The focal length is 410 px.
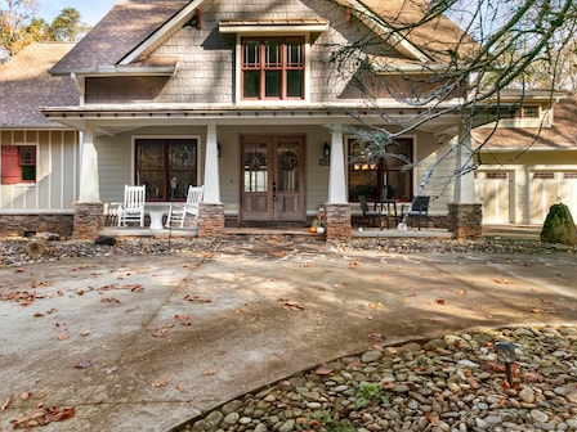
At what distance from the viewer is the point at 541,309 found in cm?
440

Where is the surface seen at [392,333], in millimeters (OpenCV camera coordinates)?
(834, 962, 3522)

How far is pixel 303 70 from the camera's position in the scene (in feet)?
33.6

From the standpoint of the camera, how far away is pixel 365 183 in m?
11.8

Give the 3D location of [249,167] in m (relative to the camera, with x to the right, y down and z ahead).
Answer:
(-1.15, -1.39, 11.47)

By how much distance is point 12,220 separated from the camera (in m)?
10.7

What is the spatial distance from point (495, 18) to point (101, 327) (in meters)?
4.17

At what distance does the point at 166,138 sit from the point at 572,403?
10.4 meters

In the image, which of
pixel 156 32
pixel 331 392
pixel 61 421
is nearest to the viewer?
pixel 61 421

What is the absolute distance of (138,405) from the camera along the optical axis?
229 centimetres

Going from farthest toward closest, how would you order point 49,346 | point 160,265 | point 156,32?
1. point 156,32
2. point 160,265
3. point 49,346

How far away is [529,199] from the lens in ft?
51.3

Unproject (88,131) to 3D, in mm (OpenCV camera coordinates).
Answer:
(-4866, -2047, 9317)

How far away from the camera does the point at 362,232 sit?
392 inches

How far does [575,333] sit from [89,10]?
27.5 m

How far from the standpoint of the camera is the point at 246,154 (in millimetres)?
11446

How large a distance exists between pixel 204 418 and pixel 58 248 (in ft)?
23.6

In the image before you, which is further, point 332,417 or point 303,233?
point 303,233

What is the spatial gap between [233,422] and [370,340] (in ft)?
4.81

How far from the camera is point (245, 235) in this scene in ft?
31.9

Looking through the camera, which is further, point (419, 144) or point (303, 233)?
point (419, 144)

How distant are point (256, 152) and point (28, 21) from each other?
18.0 meters
